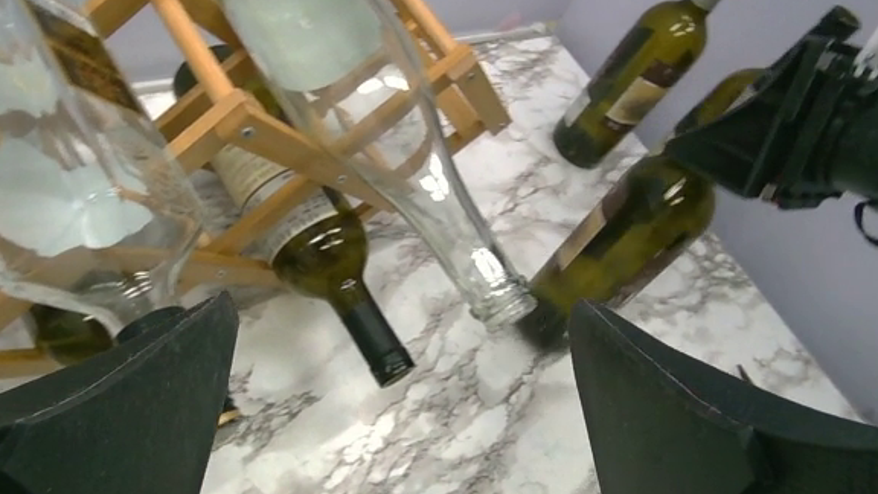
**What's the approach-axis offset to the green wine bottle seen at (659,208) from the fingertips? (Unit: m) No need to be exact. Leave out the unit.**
0.21

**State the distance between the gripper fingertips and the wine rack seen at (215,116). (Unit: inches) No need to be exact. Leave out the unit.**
7

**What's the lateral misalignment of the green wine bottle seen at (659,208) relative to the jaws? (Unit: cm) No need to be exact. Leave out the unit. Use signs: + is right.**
18

